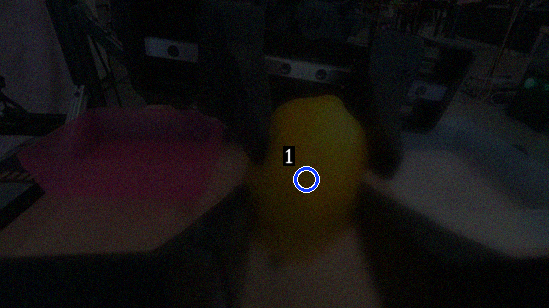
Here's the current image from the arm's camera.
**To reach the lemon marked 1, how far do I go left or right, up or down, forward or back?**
Roughly 0.0 inches to the right, 0.6 inches up and 0.5 inches back.

